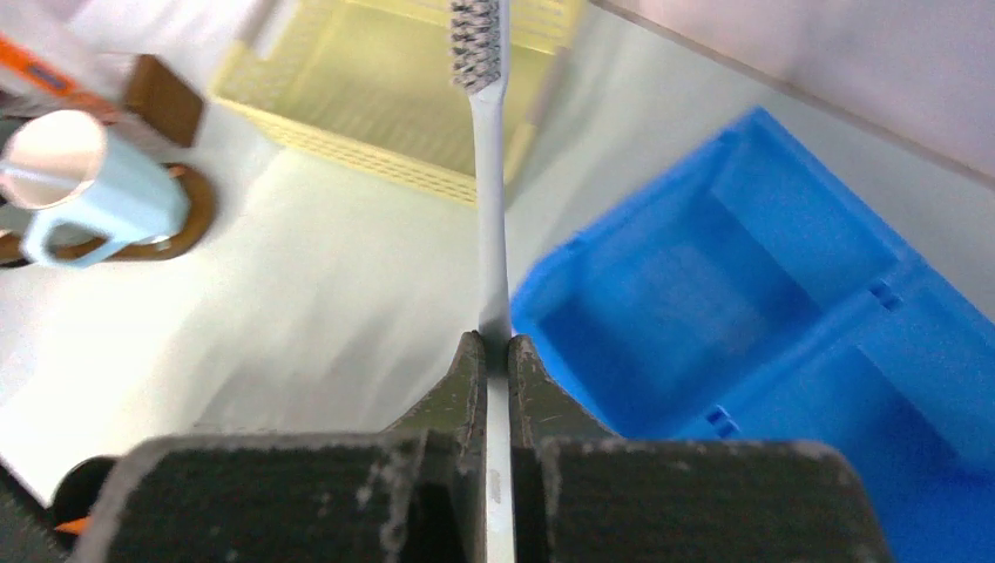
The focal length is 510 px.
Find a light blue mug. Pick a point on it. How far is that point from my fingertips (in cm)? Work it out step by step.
Where the fingertips would meet: at (499, 341), depth ≈ 14.9 cm
Light blue mug: at (115, 196), depth ≈ 39.6 cm
Ahead = object depth - fingertip depth = 39.6 - 14.9 = 24.7 cm
Right of the fingertips ≈ -30.5 cm
Down from the fingertips ≈ -8.6 cm
Total distance = √(ahead² + right² + down²) = √(24.7² + (-30.5)² + (-8.6)²) = 40.2 cm
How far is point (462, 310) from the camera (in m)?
0.460
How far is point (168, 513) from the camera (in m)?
0.031
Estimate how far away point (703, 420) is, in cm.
30.8
